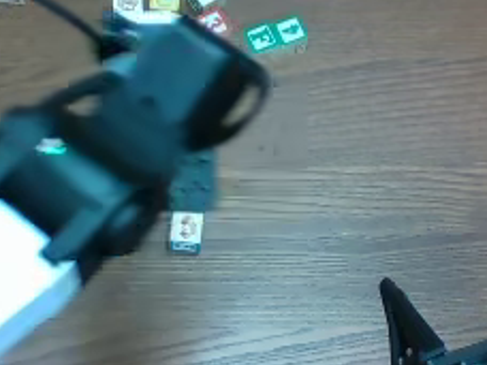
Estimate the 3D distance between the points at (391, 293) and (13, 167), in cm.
37.9
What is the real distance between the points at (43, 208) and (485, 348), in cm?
38.3
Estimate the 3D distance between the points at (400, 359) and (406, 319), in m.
0.042
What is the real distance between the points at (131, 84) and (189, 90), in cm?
3.1
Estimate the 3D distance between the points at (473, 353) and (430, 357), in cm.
3.1
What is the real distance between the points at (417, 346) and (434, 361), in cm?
1.6
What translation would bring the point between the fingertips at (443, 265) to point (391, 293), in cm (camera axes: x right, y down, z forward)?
-4.5, 1.9, -2.3
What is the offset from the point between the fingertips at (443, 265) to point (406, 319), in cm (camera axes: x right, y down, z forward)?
-4.0, 3.5, -4.8
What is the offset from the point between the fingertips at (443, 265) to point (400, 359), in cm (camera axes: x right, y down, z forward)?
-3.8, 6.9, -2.2
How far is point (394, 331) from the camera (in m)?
0.735
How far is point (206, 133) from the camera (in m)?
0.525
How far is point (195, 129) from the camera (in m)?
0.519
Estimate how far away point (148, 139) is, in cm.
49.9
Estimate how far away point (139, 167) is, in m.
0.454
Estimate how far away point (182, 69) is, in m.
0.494
